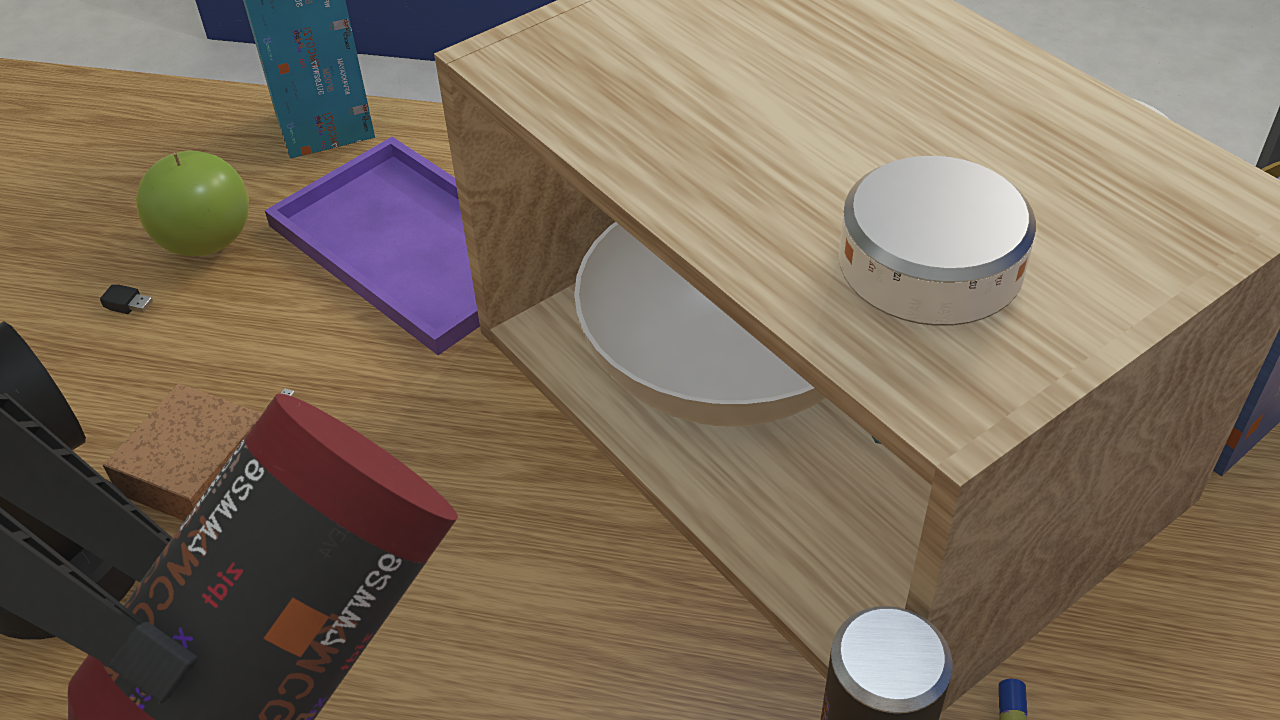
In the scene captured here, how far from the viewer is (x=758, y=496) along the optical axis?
0.785 meters

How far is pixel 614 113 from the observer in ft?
2.285

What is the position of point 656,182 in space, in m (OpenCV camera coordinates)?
(0.008, -0.089, 0.656)

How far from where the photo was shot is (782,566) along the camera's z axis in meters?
0.750

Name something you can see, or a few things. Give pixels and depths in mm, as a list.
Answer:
- can [936,240]: 568 mm
- plug [124,299]: 923 mm

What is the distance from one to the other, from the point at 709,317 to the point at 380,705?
33.6 cm

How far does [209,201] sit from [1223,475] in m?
0.699

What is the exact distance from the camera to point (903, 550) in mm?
755

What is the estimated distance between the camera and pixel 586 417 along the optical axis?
83.2cm

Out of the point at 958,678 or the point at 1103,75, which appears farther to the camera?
the point at 1103,75

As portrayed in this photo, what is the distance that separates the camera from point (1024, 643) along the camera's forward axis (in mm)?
725

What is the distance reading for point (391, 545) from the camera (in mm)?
357

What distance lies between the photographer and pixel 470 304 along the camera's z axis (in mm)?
920

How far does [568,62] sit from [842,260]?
22.4 cm

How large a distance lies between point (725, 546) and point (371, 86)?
1.782 meters

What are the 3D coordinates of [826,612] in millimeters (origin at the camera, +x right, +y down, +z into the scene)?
(104, 141, 728)

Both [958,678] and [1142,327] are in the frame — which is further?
[958,678]
